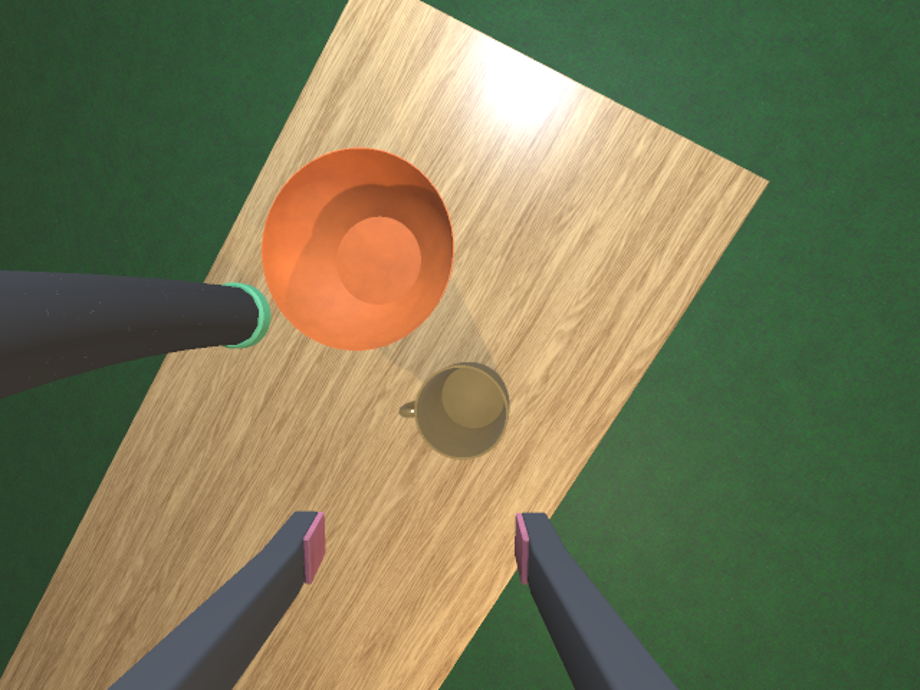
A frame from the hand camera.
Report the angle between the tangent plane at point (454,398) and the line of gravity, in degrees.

90°

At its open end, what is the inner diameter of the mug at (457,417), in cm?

9 cm

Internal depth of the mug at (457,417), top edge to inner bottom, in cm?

11 cm

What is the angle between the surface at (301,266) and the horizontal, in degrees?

52°

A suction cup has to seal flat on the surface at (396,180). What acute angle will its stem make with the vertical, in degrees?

55°

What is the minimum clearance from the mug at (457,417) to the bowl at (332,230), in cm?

5 cm

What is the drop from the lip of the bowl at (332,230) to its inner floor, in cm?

8 cm

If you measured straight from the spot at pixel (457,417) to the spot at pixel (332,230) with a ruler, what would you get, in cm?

29 cm

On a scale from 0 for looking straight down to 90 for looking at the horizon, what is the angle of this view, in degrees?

9°

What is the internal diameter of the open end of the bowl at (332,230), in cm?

23 cm

